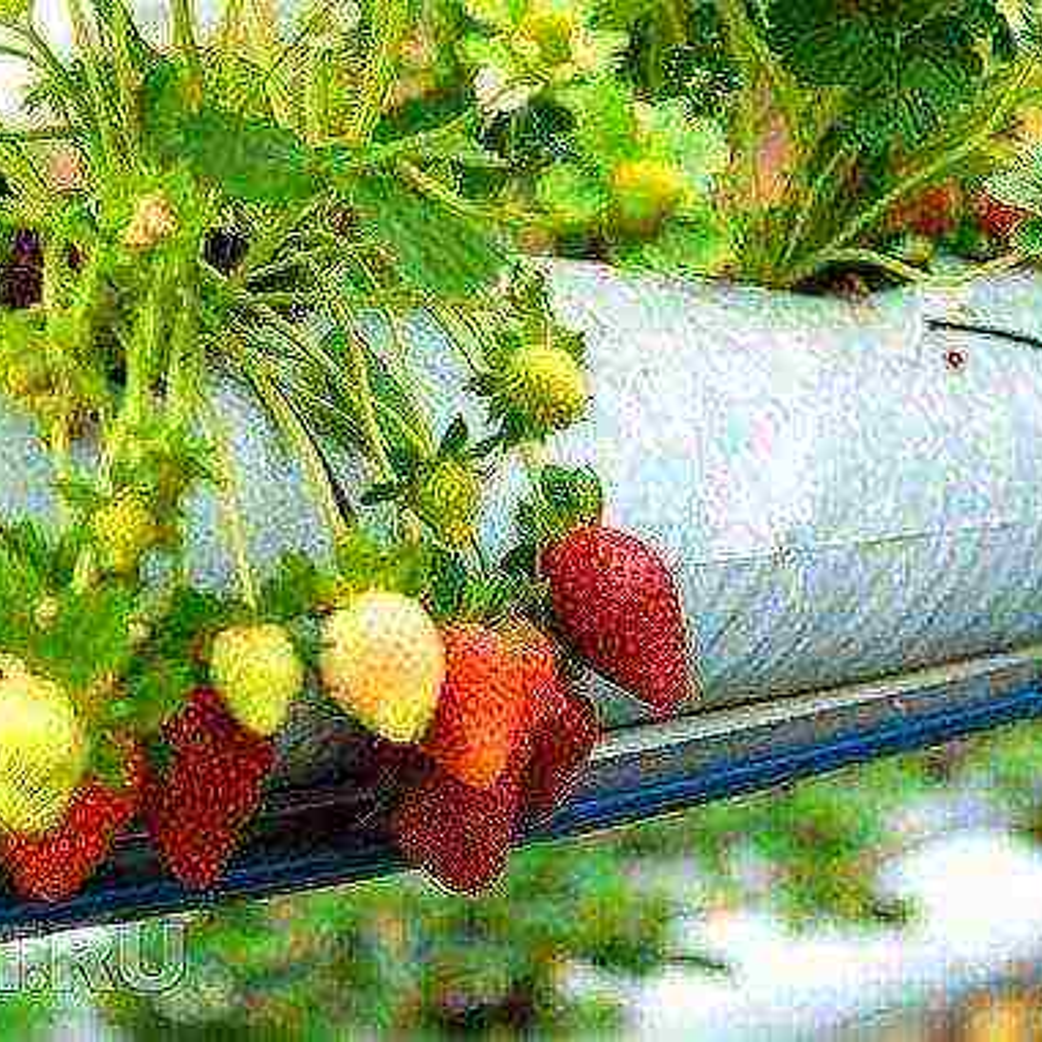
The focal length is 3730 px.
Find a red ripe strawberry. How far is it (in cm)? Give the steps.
Position in the image: (206, 789)
Edge pixels: (187, 884), (217, 696)
Span in the image = √((217 − 187)² + (884 − 696)²) = 190 px
Physical span ≈ 4.3 cm
Distance from the camera = focal length × physical span / span in the image = 3730 × 4.3 / 190 = 84.4 cm
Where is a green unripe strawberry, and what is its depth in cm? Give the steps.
Position in the image: (20, 753)
Edge pixels: (20, 674), (23, 832)
Span in the image = √((23 − 20)² + (832 − 674)²) = 158 px
Physical span ≈ 3.3 cm
Distance from the camera = focal length × physical span / span in the image = 3730 × 3.3 / 158 = 77.9 cm
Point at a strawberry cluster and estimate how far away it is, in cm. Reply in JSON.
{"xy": [340, 644], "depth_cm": 83.1}
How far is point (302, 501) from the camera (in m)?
0.90
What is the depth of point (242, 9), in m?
0.97
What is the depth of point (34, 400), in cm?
86.6
